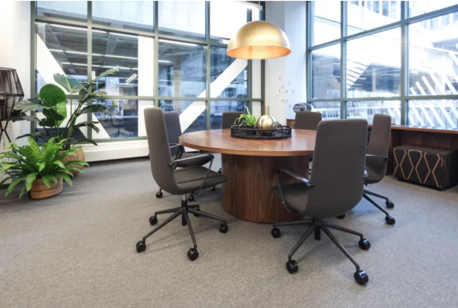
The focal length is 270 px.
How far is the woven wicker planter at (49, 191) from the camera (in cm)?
310.2
